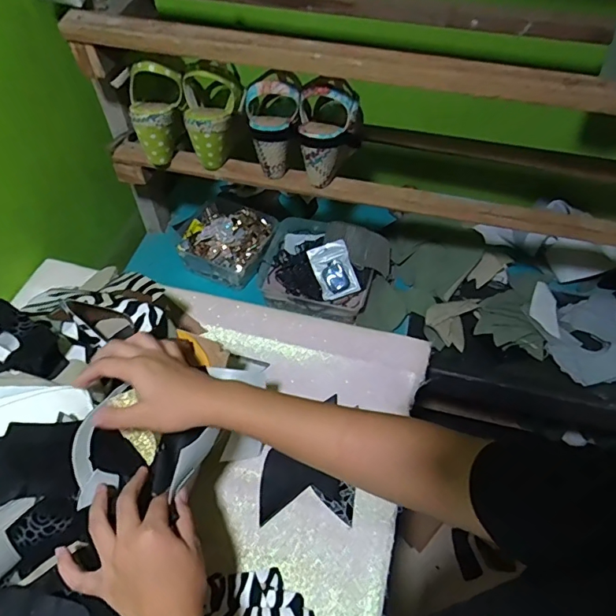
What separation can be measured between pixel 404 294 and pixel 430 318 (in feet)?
0.232

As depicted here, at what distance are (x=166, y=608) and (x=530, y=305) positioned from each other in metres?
0.751

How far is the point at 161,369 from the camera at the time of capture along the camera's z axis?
0.418 meters

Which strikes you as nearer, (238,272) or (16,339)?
(16,339)

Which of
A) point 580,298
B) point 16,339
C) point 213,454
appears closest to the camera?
point 16,339

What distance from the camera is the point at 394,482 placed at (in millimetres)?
376

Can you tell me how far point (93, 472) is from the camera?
437mm

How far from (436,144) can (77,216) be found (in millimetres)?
638

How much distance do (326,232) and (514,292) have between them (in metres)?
0.367

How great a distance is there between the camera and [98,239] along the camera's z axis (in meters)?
0.883

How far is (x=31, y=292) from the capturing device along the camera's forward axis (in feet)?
2.311

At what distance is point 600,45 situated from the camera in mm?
583

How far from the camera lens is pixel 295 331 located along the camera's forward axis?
695mm

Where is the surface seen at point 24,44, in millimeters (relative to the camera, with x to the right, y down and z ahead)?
(-378, -351, 632)

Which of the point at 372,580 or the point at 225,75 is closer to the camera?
the point at 372,580

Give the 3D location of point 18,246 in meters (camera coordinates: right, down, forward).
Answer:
(-0.434, -0.093, 0.712)

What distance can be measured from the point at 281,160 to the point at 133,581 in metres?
0.543

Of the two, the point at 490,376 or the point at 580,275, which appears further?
the point at 580,275

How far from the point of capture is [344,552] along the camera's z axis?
0.538 meters

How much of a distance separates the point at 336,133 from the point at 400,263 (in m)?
0.362

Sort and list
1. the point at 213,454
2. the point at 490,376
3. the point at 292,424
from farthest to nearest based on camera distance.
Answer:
the point at 490,376 > the point at 213,454 > the point at 292,424

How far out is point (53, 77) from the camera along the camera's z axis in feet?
2.270

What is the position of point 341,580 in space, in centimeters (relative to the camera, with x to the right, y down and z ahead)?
(3.7, 29.9, 52.2)
